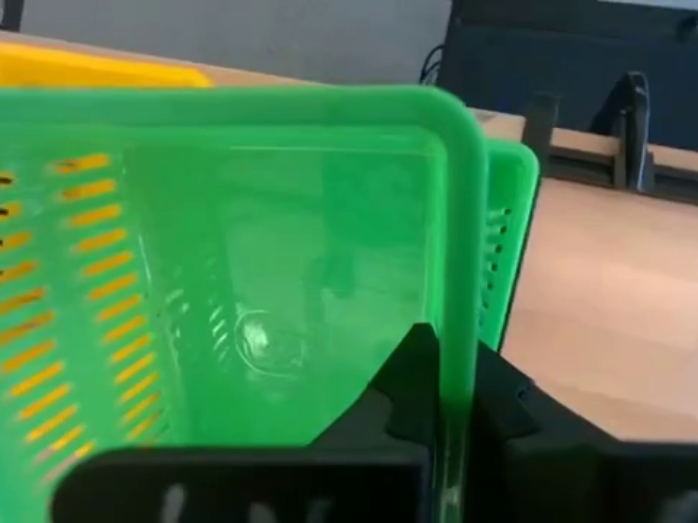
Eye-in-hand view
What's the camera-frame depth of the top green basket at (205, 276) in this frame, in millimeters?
176 millimeters.
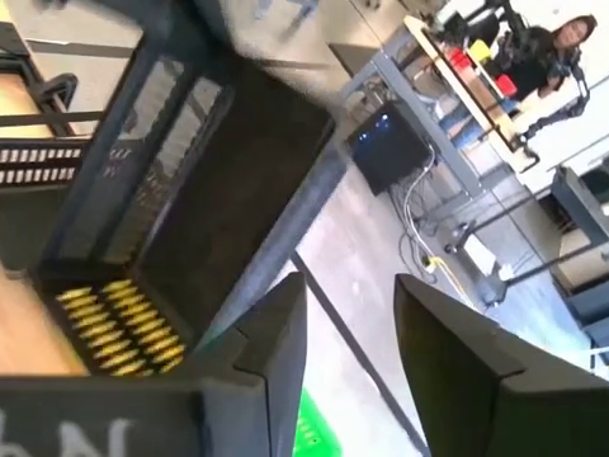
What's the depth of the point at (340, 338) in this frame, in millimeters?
1972 millimeters.
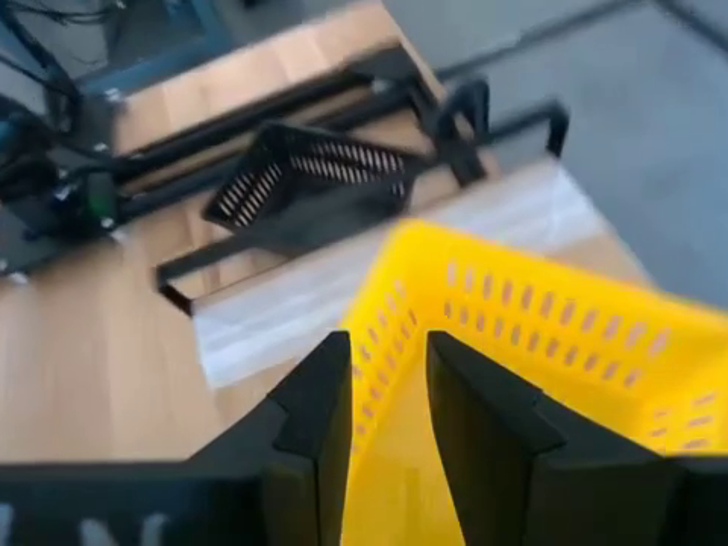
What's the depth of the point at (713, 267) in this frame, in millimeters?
1148 millimeters.
